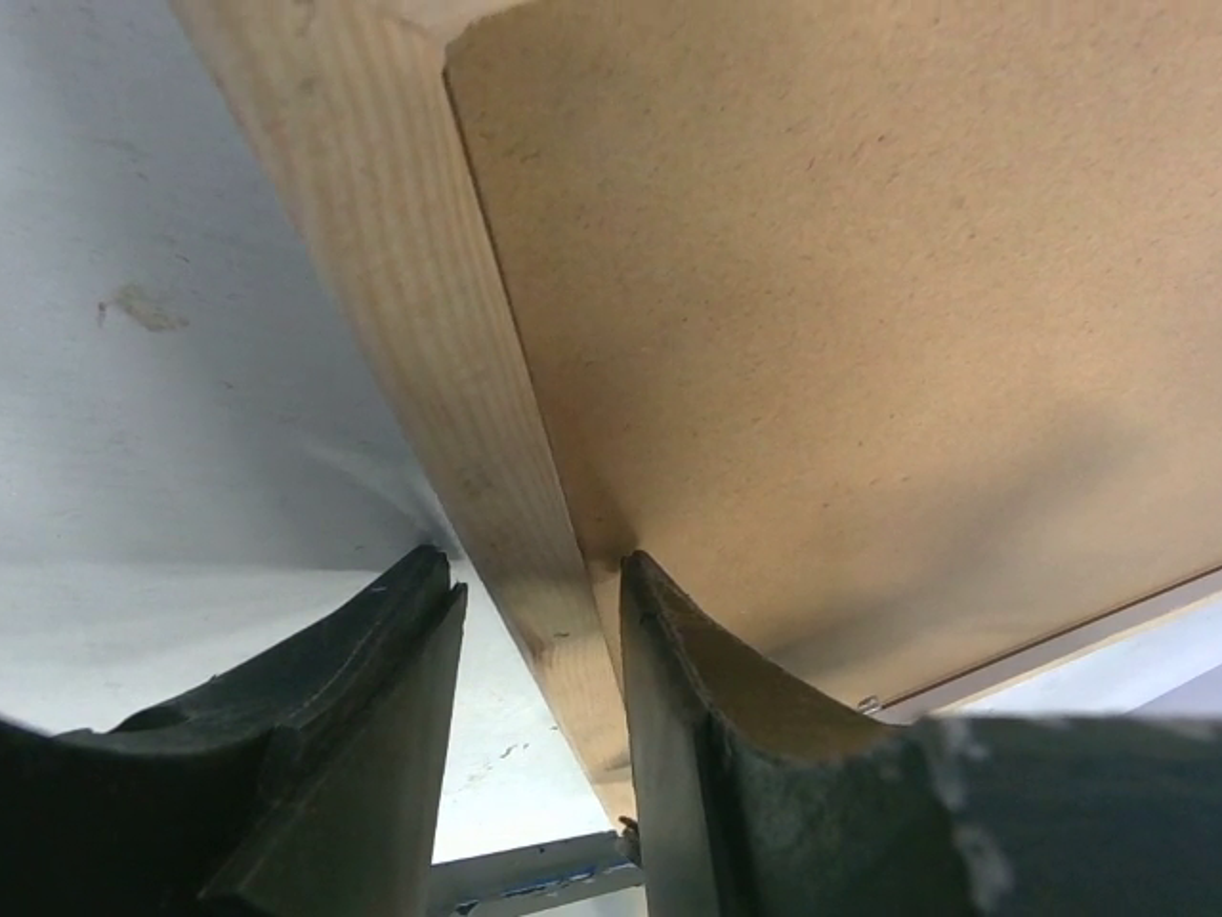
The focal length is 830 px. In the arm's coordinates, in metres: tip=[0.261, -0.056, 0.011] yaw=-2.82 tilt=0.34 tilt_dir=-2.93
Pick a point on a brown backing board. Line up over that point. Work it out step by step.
Brown backing board: at (938, 249)
Spot straight below the gripper: (532, 562)
Error right in the picture: about 0.068 m
Error up in the picture: about 0.049 m
Picture right, in the arm's axes = (cos(yaw), sin(yaw)) = (cos(-2.82), sin(-2.82)) = (-0.949, -0.316)
Picture up, in the arm's axes = (-sin(yaw), cos(yaw)) = (0.316, -0.949)
Move = error right * picture right + error up * picture up = 0.068 * (-0.949, -0.316) + 0.049 * (0.316, -0.949) = (-0.049, -0.068) m
Target = tip + move = (0.261, -0.056) + (-0.049, -0.068) = (0.212, -0.124) m
Distance to move = sqrt((-0.049)^2 + (-0.068)^2) = 0.084 m
Lined up before moving (within 0.02 m)? 0.084 >= 0.02, so no
